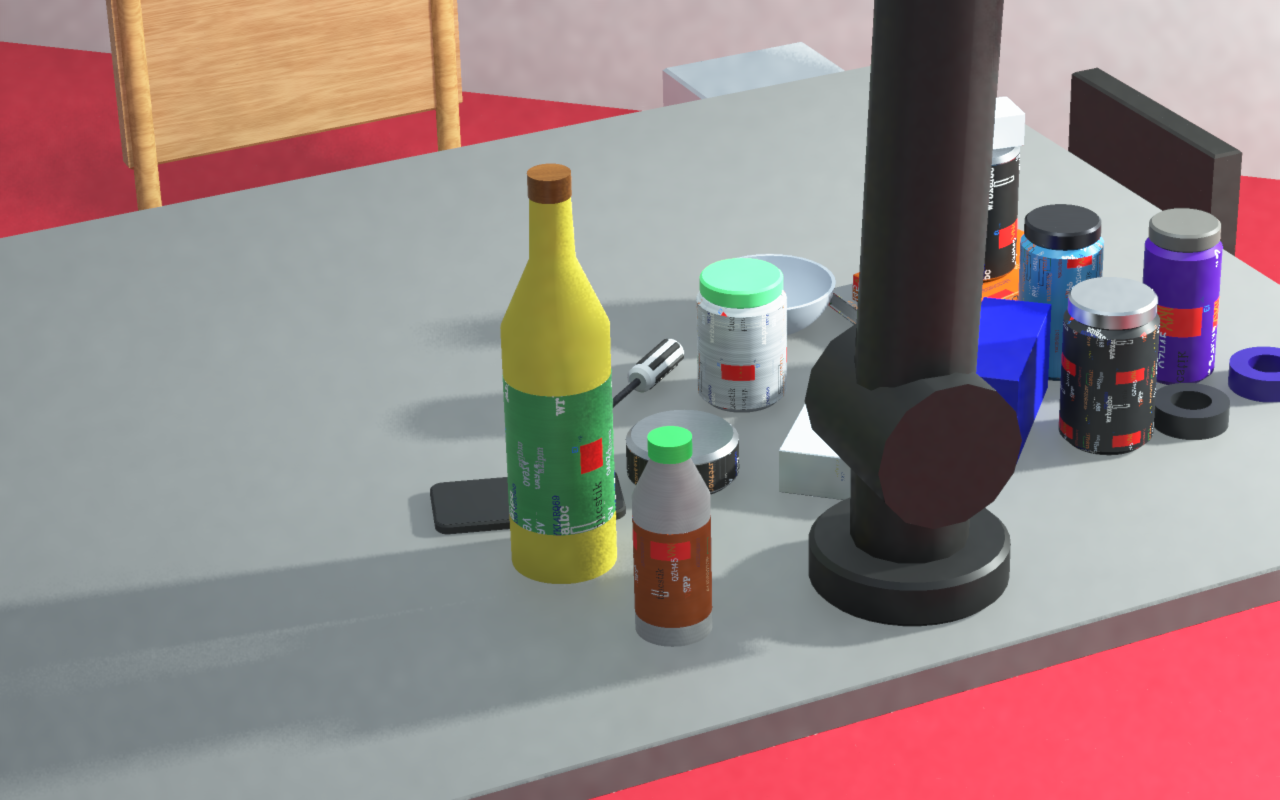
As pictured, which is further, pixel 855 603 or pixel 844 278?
pixel 844 278

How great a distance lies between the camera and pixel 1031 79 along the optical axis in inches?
191.75

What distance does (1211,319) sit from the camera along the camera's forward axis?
2.395 meters

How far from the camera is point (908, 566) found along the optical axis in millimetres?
2110

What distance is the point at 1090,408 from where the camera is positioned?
229.9 centimetres

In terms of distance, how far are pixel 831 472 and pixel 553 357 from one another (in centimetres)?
27.7

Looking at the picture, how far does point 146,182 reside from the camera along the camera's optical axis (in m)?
3.547

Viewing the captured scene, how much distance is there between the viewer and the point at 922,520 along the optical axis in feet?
6.804

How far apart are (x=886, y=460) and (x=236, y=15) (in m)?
1.683

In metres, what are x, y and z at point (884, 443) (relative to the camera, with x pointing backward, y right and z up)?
(-2.035, 0.163, -0.029)

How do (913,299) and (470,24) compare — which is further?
(470,24)

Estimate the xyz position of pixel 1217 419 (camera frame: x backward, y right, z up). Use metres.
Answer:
(-2.335, 0.442, -0.015)

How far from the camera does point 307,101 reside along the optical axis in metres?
3.610

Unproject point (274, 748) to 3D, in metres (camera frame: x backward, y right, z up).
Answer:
(-1.991, -0.238, -0.227)

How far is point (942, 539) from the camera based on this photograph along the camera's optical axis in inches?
83.09

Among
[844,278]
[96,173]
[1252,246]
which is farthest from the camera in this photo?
[96,173]

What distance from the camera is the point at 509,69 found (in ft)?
16.981

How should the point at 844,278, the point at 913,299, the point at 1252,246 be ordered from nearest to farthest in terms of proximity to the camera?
the point at 913,299 → the point at 844,278 → the point at 1252,246

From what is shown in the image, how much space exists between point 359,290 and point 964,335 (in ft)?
2.390

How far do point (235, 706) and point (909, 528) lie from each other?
474 mm

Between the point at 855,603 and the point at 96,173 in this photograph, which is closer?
the point at 855,603

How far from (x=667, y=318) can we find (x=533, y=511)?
43.9 centimetres

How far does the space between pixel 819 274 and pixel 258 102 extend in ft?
4.017
